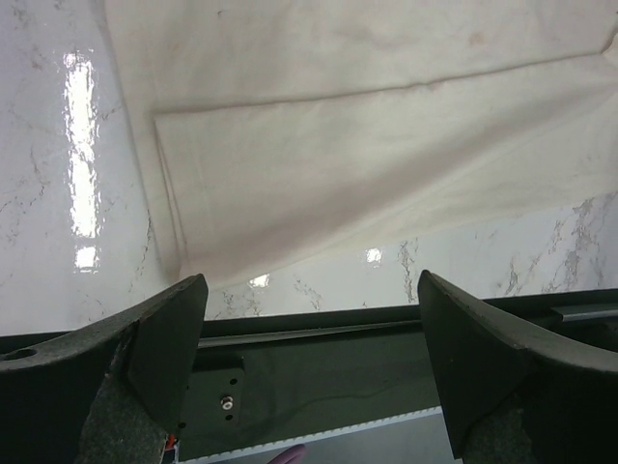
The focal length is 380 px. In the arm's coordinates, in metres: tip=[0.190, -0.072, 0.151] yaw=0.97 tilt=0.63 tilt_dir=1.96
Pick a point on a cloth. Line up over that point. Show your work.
Cloth: pixel (303, 130)
Spot straight below the gripper: (237, 194)
Error right in the image ≈ 0.050 m
Error up in the image ≈ 0.043 m
Image right, in the arm's axes = (cos(yaw), sin(yaw)) = (cos(0.97), sin(0.97)) = (0.565, 0.825)
Image up, in the arm's axes = (-sin(yaw), cos(yaw)) = (-0.825, 0.565)
Move = error right × image right + error up × image up = 0.050 × (0.565, 0.825) + 0.043 × (-0.825, 0.565) = (-0.007, 0.066) m
New position = tip + move = (0.190, -0.072) + (-0.007, 0.066) = (0.183, -0.006) m
Length of the move = √((-0.007)² + 0.066²) = 0.066 m
Lined up before moving (within 0.02 m)? 0.066 ≥ 0.02, so no
